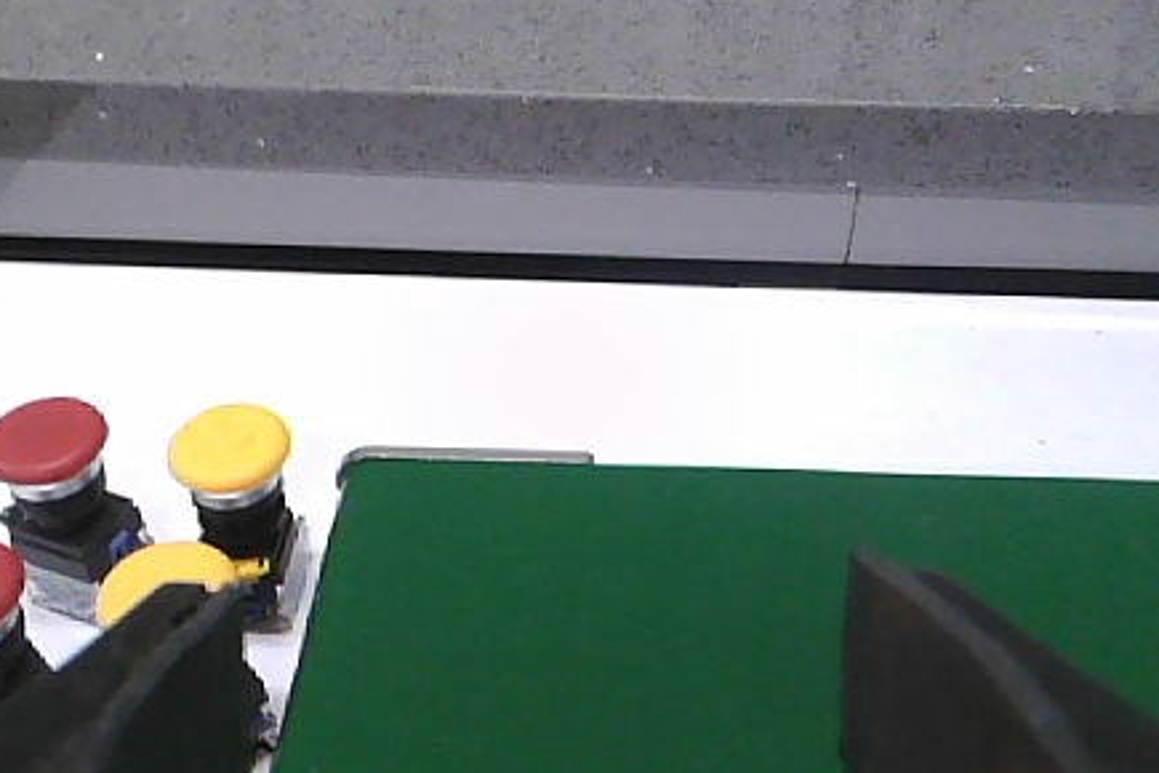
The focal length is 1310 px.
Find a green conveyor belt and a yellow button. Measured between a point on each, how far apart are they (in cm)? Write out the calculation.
Green conveyor belt: pixel (558, 723), depth ≈ 33.7 cm
Yellow button: pixel (233, 449), depth ≈ 41.2 cm
Offset in the image plane ≈ 12.0 cm
Depth offset = 41.2 - 33.7 = 7.5 cm
Straight-line distance = sqrt(offset in the image plane^2 + depth offset^2) = sqrt(12.0^2 + 7.5^2) = 14.2 cm
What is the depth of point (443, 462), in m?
0.41
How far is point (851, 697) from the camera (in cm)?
12.3
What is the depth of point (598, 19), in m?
0.59
